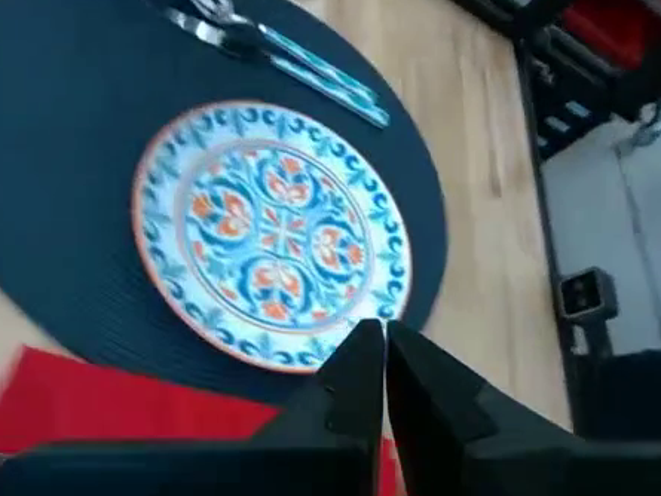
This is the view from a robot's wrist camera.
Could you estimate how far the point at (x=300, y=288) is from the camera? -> 325 mm.
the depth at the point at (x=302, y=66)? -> 438 mm.
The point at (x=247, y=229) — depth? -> 323 mm.
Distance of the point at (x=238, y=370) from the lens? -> 288 mm.
